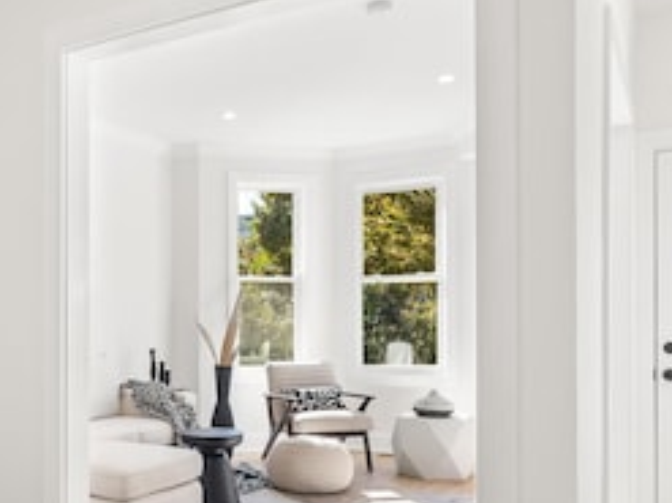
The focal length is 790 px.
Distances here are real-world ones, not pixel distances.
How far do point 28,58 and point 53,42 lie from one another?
0.14 metres

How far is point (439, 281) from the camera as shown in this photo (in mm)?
7652

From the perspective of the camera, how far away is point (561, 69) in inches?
87.3

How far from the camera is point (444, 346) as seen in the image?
7.54m

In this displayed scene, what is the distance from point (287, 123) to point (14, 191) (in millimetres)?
4129

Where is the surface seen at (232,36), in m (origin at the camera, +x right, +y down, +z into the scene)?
(-0.65, -1.27, 4.89)

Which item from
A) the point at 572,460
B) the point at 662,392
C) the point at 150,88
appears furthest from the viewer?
the point at 150,88

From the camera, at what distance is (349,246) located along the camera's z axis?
7.88 meters

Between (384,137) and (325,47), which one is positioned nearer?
(325,47)

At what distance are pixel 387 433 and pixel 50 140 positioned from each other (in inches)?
211

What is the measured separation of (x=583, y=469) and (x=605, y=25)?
163 centimetres

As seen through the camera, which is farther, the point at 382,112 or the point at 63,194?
the point at 382,112

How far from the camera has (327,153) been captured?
7.99m

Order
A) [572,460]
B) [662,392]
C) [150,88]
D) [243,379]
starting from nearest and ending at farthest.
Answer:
[572,460] < [662,392] < [150,88] < [243,379]

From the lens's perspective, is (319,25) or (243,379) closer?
(319,25)

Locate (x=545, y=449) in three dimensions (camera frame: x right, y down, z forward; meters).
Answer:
(0.51, 0.51, 2.16)

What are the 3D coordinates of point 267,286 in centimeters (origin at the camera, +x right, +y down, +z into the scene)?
(-70, 35, 774)

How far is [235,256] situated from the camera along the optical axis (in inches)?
299

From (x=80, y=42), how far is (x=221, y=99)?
3.29 meters

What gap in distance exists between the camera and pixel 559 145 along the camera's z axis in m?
2.21

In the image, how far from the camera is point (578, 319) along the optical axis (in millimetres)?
2167

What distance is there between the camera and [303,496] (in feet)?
17.8

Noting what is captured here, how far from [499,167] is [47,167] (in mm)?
1608
